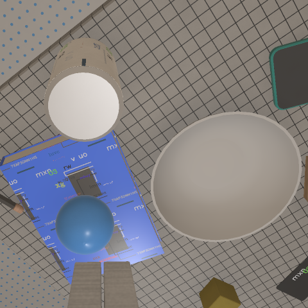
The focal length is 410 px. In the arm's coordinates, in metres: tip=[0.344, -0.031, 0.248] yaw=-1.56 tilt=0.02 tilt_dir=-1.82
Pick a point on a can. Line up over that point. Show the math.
Can: pixel (84, 91)
Spot straight below the gripper: (95, 71)
Error right in the picture ≈ -0.009 m
Error up in the picture ≈ -0.016 m
Picture right, in the arm's axes = (cos(yaw), sin(yaw)) = (cos(-1.56), sin(-1.56)) = (0.011, -1.000)
Picture up, in the arm's axes = (-sin(yaw), cos(yaw)) = (1.000, 0.011)
Move = error right · picture right + error up · picture up = -0.009 · (0.011, -1.000) + (-0.016) · (1.000, 0.011) = (-0.016, 0.009) m
New position = tip + move = (0.344, -0.031) + (-0.016, 0.009) = (0.328, -0.022) m
Distance to move = √((-0.016)² + 0.009²) = 0.018 m
Lined up before the move (within 0.02 m)? 0.018 < 0.02, so yes
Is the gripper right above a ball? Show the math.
Ball: pixel (85, 224)
Spot straight below the gripper: (95, 71)
Error right in the picture ≈ -0.014 m
Error up in the picture ≈ -0.175 m
Picture right, in the arm's axes = (cos(yaw), sin(yaw)) = (cos(-1.56), sin(-1.56)) = (0.011, -1.000)
Picture up, in the arm's axes = (-sin(yaw), cos(yaw)) = (1.000, 0.011)
Move = error right · picture right + error up · picture up = -0.014 · (0.011, -1.000) + (-0.175) · (1.000, 0.011) = (-0.175, 0.012) m
New position = tip + move = (0.344, -0.031) + (-0.175, 0.012) = (0.169, -0.019) m
Distance to move = √((-0.175)² + 0.012²) = 0.175 m
Lined up (within 0.02 m)? 0.175 ≥ 0.02, so no
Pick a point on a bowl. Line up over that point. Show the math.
Bowl: pixel (226, 176)
Spot straight below the gripper: (95, 71)
Error right in the picture ≈ 0.160 m
Error up in the picture ≈ -0.168 m
Picture right, in the arm's axes = (cos(yaw), sin(yaw)) = (cos(-1.56), sin(-1.56)) = (0.011, -1.000)
Picture up, in the arm's axes = (-sin(yaw), cos(yaw)) = (1.000, 0.011)
Move = error right · picture right + error up · picture up = 0.160 · (0.011, -1.000) + (-0.168) · (1.000, 0.011) = (-0.166, -0.162) m
New position = tip + move = (0.344, -0.031) + (-0.166, -0.162) = (0.178, -0.193) m
Distance to move = √((-0.166)² + (-0.162)²) = 0.232 m
Lined up before the move (within 0.02 m)? 0.232 ≥ 0.02, so no
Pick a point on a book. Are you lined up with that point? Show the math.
Book: pixel (78, 174)
Spot straight below the gripper: (95, 71)
Error right in the picture ≈ -0.021 m
Error up in the picture ≈ -0.149 m
Picture right, in the arm's axes = (cos(yaw), sin(yaw)) = (cos(-1.56), sin(-1.56)) = (0.011, -1.000)
Picture up, in the arm's axes = (-sin(yaw), cos(yaw)) = (1.000, 0.011)
Move = error right · picture right + error up · picture up = -0.021 · (0.011, -1.000) + (-0.149) · (1.000, 0.011) = (-0.149, 0.019) m
New position = tip + move = (0.344, -0.031) + (-0.149, 0.019) = (0.195, -0.012) m
Distance to move = √((-0.149)² + 0.019²) = 0.150 m
Lined up (within 0.02 m)? 0.150 ≥ 0.02, so no
